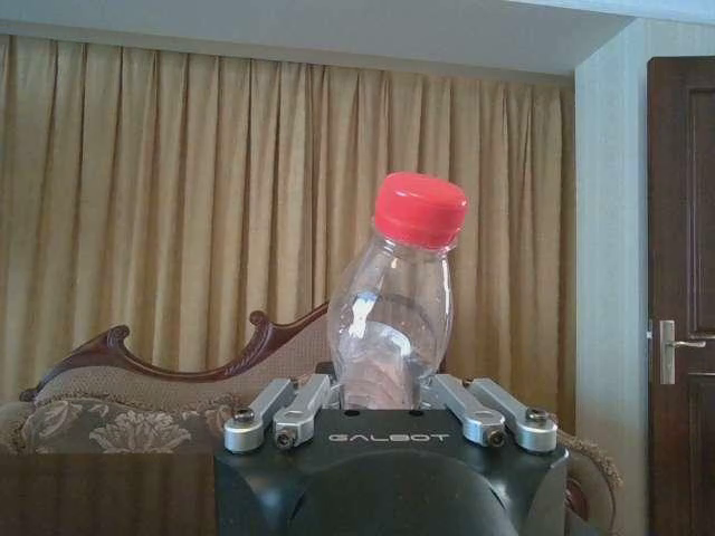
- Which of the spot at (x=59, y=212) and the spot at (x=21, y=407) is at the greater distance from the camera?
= spot at (x=59, y=212)
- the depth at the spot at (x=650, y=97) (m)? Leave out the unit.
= 1.68
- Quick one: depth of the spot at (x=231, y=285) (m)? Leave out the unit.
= 2.36
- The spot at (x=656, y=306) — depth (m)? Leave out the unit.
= 1.64
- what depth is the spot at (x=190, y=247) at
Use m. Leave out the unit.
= 2.35
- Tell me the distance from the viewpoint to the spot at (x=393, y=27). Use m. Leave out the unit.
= 2.01
